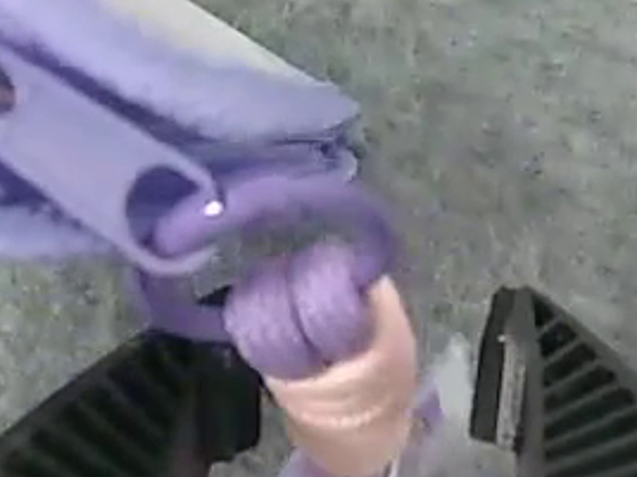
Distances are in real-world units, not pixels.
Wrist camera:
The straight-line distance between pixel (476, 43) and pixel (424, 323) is 8 cm.
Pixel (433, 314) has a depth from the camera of 25 cm.
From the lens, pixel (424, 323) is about 25 cm away.
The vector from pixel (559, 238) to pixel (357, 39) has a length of 7 cm.
